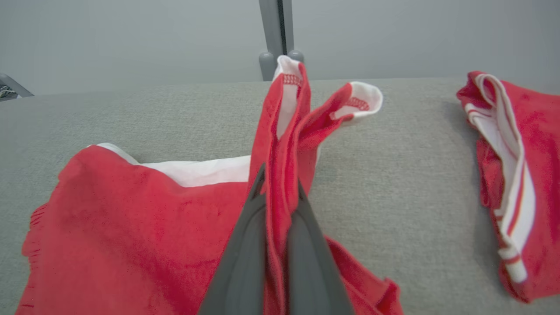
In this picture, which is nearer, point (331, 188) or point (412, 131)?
point (331, 188)

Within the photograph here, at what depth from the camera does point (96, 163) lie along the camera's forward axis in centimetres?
17.7

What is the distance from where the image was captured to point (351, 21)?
1.446ft

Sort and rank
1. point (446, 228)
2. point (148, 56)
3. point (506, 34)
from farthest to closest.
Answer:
1. point (148, 56)
2. point (506, 34)
3. point (446, 228)

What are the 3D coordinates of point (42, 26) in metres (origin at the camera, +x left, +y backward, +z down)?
(0.611, -0.514, -0.327)

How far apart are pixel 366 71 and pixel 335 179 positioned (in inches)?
17.65

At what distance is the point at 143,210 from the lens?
162mm

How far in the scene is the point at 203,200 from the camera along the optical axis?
0.531 ft

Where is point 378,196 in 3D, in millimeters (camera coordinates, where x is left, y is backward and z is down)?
(-80, -172, 35)

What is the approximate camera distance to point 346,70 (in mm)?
537

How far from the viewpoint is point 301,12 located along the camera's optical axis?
17.29 inches

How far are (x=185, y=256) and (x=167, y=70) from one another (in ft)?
1.919

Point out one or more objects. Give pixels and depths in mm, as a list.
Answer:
- red shorts [131, 227]: 156 mm

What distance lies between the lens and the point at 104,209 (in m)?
0.162

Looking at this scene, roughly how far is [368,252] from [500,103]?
16.3 cm

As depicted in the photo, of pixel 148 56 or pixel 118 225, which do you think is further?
pixel 148 56

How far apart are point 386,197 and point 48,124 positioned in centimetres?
43.2

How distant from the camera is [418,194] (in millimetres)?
170
